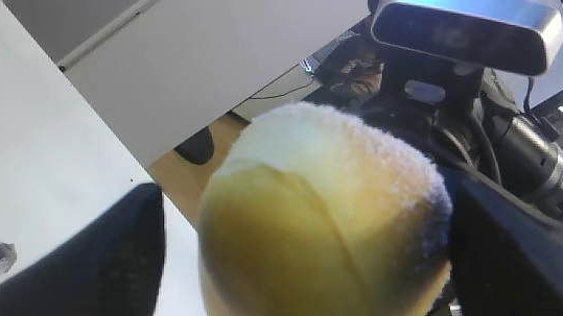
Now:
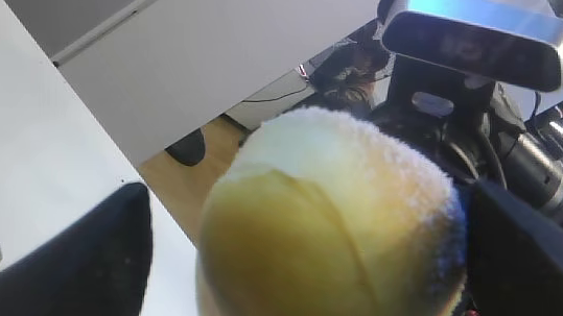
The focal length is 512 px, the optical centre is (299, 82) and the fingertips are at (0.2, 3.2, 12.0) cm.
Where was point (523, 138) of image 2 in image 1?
[517, 121]
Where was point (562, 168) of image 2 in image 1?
[558, 150]
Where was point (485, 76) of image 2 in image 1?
[473, 63]
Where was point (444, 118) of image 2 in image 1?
[436, 105]
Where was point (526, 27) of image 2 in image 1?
[510, 14]
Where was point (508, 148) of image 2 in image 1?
[502, 131]
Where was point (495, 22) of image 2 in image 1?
[481, 10]
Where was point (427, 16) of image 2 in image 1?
[416, 6]
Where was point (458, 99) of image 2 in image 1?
[448, 86]
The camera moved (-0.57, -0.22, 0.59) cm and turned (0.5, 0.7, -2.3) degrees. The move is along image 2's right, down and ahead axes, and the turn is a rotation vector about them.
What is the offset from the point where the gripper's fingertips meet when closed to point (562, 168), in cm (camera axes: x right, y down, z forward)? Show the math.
Same point in image 1: (558, 150)
Lens distortion: small
Without the rotation = (558, 150) rotated by (-0.5, -0.7, 2.3) degrees = (548, 164)
Parallax in x = 548 - 562 = -14 px
Pixels from centre = 548 - 299 = 249 px
Depth = (focal length * move right - pixels from centre * move ahead) / parallax = (512 * (-0.57) - 249 * 0.59) / (-14) = (-291.84 - 146.91) / (-14) = -438.75 / (-14) = 31.3 cm
Right of the camera = (x - centre x) * depth / focal length = (562 - 299) * 31.3 / 512 = 16.1 cm
Down from the camera = (y - centre y) * depth / focal length = (168 - 82) * 31.3 / 512 = 5.3 cm
From the fingertips = (right, down, depth) - fingertips = (16.1, 5.3, 31.3) - (0.2, 3.2, 12.0) = (15.9, 2.1, 19.3) cm
Would the fingertips close on that exact spot? no
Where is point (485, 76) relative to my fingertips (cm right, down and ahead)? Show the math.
Same point in image 1: (473, 63)
Lens distortion: small
Without the rotation = (473, 63) rotated by (-0.5, -0.7, 2.3) degrees = (467, 74)
Parallax in x = 467 - 485 = -18 px
Pixels from centre = 467 - 299 = 168 px
Depth = (focal length * move right - pixels from centre * move ahead) / parallax = (512 * (-0.57) - 168 * 0.59) / (-18) = (-291.84 - 99.12) / (-18) = -390.96 / (-18) = 21.7 cm
Right of the camera = (x - centre x) * depth / focal length = (485 - 299) * 21.7 / 512 = 7.9 cm
Down from the camera = (y - centre y) * depth / focal length = (76 - 82) * 21.7 / 512 = -0.3 cm
From the fingertips = (right, down, depth) - fingertips = (7.9, -0.3, 21.7) - (0.2, 3.2, 12.0) = (7.7, -3.5, 9.7) cm
Would the fingertips close on that exact spot? no
